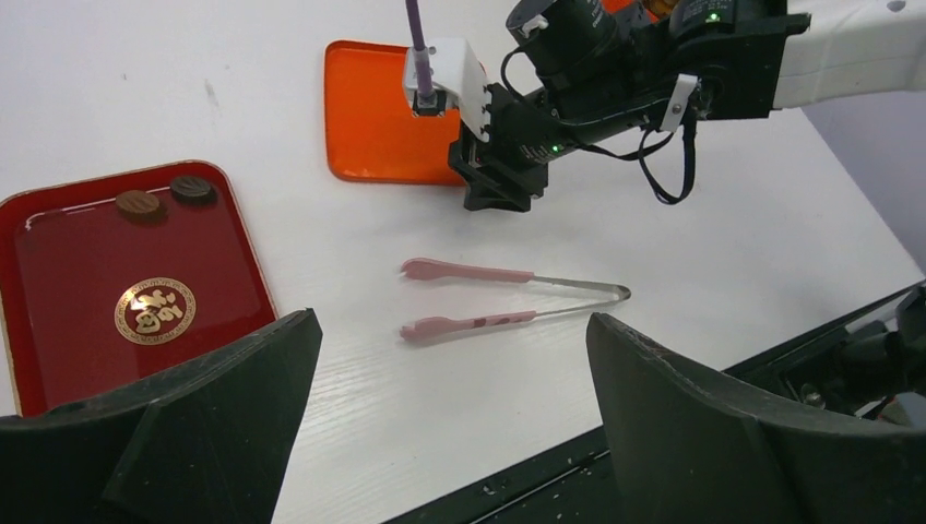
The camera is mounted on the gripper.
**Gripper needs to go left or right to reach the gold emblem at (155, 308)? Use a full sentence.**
With respect to the fingers, the gold emblem at (155, 308) is located on the left.

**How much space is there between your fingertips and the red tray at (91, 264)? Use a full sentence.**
The distance separating the red tray at (91, 264) from the fingertips is 365mm.

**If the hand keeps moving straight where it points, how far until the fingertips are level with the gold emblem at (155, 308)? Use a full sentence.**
Depth-wise, along the approach, the gold emblem at (155, 308) lies in front of the fingers by 123mm.

